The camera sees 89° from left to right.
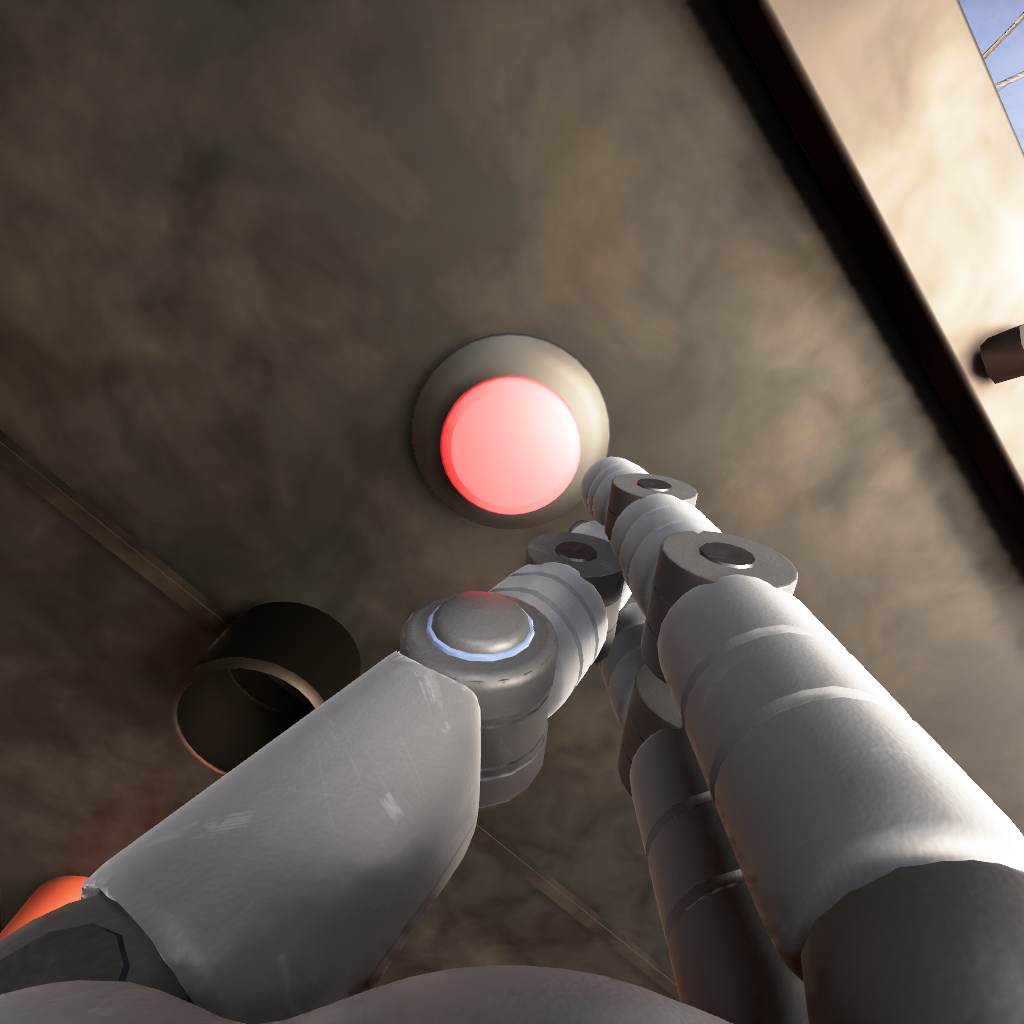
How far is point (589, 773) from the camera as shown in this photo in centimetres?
38.3

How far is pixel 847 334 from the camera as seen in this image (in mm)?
269

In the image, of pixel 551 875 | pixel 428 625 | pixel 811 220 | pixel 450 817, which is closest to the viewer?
pixel 450 817

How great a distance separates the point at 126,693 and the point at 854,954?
44.2 centimetres

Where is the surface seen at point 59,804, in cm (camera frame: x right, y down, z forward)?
(-34.7, 22.5, 39.7)

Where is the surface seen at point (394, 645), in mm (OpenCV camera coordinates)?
(-78, 88, 342)

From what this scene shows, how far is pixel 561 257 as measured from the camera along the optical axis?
25.7 cm

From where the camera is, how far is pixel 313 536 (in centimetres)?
31.3

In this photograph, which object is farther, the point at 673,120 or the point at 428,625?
the point at 673,120

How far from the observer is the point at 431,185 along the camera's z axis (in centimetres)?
24.6

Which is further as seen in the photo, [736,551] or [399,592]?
[399,592]

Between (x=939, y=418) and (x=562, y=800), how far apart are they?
13.87 inches

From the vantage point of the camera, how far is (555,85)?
0.231 metres

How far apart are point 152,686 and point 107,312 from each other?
0.243m

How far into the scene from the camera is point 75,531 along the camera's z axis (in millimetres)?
313

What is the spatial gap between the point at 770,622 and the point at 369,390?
252mm

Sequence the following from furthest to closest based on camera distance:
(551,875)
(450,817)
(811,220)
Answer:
(551,875) → (811,220) → (450,817)

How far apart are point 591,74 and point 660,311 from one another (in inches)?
4.20

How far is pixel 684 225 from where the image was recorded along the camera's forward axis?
0.252 m

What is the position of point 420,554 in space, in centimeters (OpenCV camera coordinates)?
(-5.6, 2.6, 31.7)

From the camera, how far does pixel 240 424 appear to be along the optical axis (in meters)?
0.288

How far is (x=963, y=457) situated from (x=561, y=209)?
10.36 inches

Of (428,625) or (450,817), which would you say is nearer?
(450,817)
